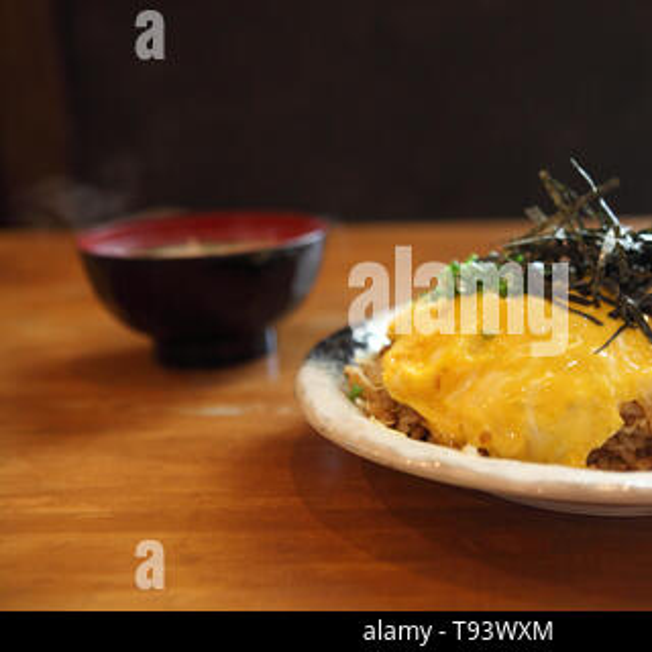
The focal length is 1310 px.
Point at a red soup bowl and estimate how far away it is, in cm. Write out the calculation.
Position in the image: (204, 280)
Edges: (92, 284), (316, 274)
Span in pixels = √((316 − 92)² + (284 − 274)²) = 224 px
True span ≈ 10.6 cm
Depth = focal length × true span ÷ span in pixels = 1310 × 10.6 ÷ 224 = 62.0 cm
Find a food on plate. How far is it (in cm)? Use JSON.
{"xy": [614, 357], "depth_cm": 46.8}
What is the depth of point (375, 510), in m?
0.464
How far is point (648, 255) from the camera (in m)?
0.519
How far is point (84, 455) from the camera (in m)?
0.519
